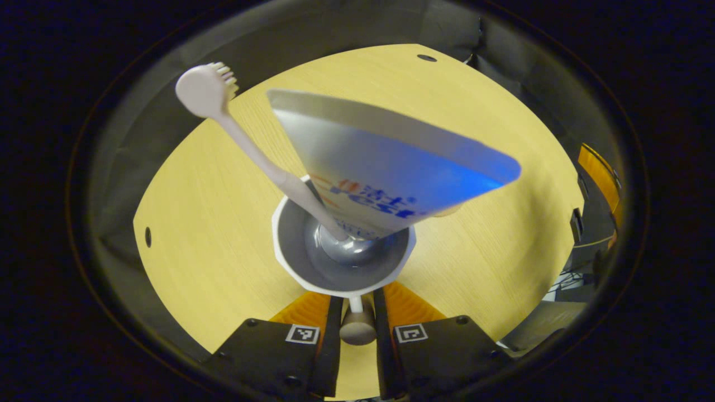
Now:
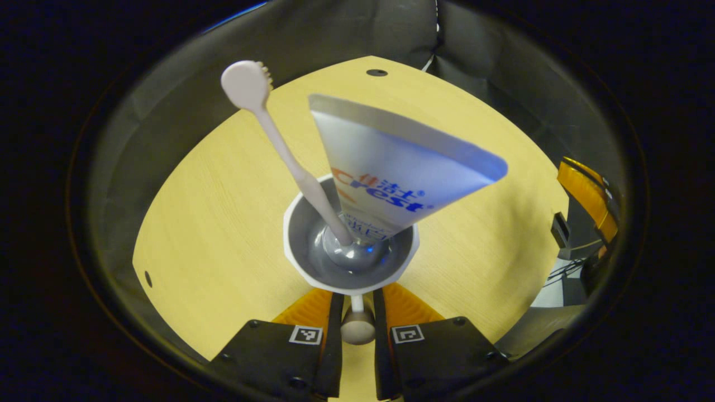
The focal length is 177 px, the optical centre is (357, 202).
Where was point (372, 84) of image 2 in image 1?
[421, 67]
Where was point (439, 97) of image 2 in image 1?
[478, 89]
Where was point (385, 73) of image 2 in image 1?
[431, 61]
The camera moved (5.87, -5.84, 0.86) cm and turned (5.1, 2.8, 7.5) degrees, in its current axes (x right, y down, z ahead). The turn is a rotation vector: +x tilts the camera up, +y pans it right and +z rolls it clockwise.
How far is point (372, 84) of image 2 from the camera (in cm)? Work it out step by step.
Same point in image 1: (421, 67)
Lens distortion: too large to triangulate
Depth ≈ 32.1 cm
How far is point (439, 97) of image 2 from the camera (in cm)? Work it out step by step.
Same point in image 1: (478, 89)
Lens distortion: too large to triangulate
Depth ≈ 30.8 cm
